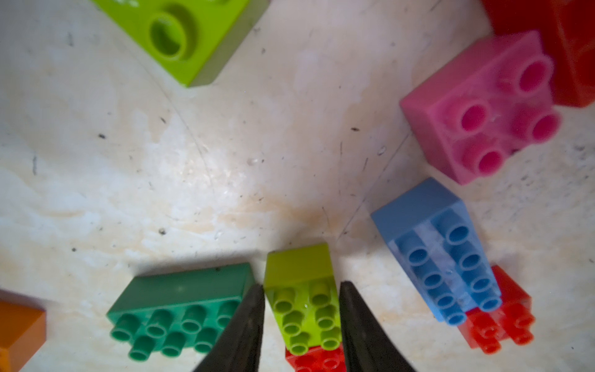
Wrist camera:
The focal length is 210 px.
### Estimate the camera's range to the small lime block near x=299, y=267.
about 9.5 centimetres

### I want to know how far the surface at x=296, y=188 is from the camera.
about 9.4 centimetres

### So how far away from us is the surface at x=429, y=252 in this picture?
about 8.6 centimetres

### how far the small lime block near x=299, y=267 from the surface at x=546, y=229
about 13.3 centimetres

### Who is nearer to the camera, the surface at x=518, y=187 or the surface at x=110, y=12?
the surface at x=110, y=12

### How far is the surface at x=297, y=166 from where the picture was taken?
about 8.9 centimetres

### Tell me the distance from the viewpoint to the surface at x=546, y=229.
about 11.1 centimetres

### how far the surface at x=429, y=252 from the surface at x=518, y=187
about 5.7 centimetres

